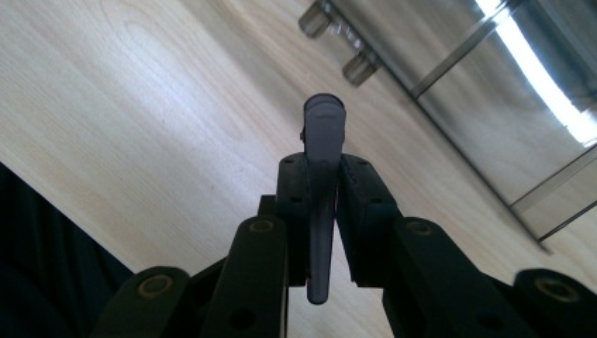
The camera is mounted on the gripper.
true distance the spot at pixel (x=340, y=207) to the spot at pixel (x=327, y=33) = 138 millimetres.
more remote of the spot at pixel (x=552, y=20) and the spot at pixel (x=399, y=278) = The spot at pixel (x=552, y=20).
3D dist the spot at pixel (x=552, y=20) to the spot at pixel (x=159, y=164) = 269 millimetres.
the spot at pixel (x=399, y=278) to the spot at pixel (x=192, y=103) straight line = 178 millimetres.
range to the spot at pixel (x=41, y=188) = 221 millimetres.
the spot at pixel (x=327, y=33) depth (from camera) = 193 millimetres.
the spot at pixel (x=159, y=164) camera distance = 214 millimetres.
